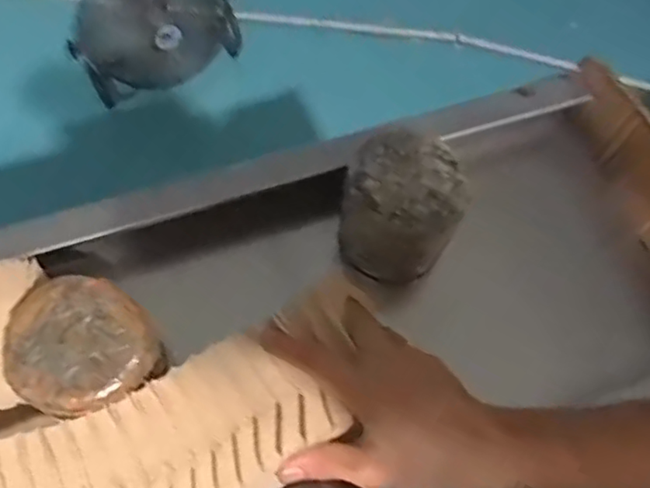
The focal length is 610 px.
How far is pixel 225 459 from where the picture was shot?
1.301 feet

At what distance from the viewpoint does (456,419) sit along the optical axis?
0.356 meters

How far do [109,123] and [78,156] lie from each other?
0.555ft

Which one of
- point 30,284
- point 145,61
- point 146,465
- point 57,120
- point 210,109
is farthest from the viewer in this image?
point 210,109

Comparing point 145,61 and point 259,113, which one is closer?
point 145,61

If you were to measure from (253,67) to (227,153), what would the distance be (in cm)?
29.6

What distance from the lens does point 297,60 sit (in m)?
1.923

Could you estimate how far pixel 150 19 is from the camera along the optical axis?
5.249 ft

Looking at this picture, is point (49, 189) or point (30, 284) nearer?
point (30, 284)

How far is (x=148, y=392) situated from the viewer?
0.413 m

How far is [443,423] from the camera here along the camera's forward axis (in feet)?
1.167

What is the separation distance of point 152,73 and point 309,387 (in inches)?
57.84

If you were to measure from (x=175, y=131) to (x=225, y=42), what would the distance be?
31.8 centimetres

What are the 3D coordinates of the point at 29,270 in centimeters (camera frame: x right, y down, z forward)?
(-22.3, 2.0, 45.6)

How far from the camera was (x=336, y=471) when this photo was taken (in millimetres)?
392

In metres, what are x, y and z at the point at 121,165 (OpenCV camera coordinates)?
(-0.672, -0.260, 2.003)

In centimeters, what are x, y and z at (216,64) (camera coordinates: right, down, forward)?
(-34.9, -57.5, 195.0)

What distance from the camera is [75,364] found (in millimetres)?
400

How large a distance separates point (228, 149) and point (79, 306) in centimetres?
166.9

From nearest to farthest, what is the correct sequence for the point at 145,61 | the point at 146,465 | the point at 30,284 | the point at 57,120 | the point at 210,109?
the point at 146,465 → the point at 30,284 → the point at 145,61 → the point at 57,120 → the point at 210,109

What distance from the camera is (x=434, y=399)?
36.5 centimetres

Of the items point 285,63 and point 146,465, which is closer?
point 146,465

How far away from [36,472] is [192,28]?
1.661 meters
